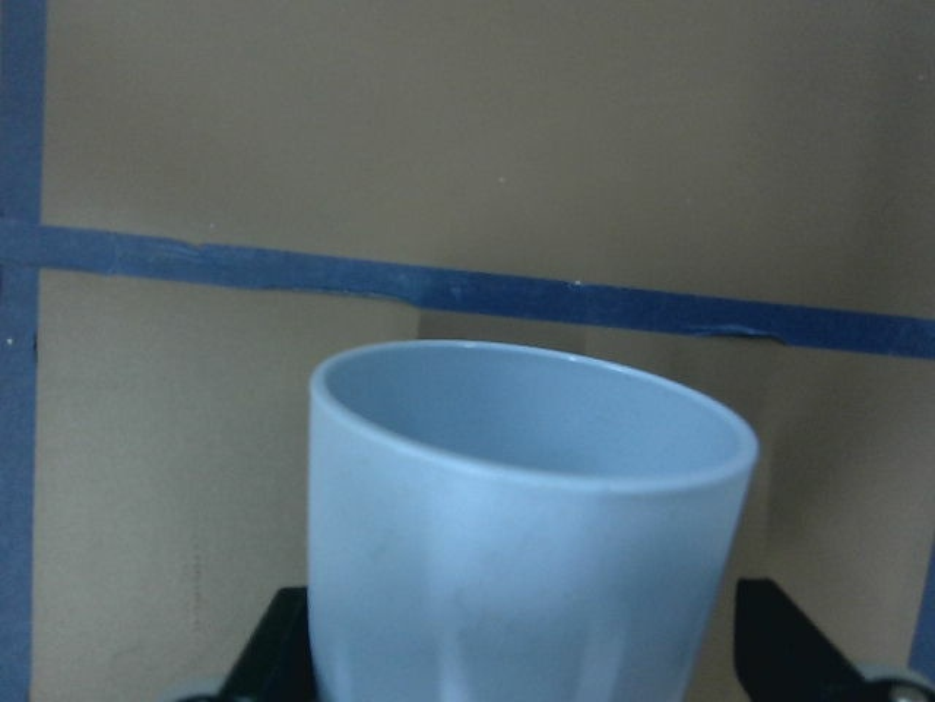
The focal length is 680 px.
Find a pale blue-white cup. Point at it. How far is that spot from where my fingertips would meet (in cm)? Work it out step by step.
Where the fingertips would meet: pixel (520, 597), depth ~ 16.0 cm
Pale blue-white cup: pixel (523, 511), depth ~ 10.0 cm
Ahead = object depth - fingertip depth = 10.0 - 16.0 = -6.0 cm
Right of the fingertips ~ -0.4 cm
Down from the fingertips ~ -3.4 cm
Distance = sqrt(ahead**2 + right**2 + down**2) = sqrt((-6.0)**2 + (-0.4)**2 + (-3.4)**2) = 6.9 cm
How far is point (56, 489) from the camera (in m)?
0.164
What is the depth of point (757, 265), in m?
0.162
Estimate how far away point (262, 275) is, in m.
0.158
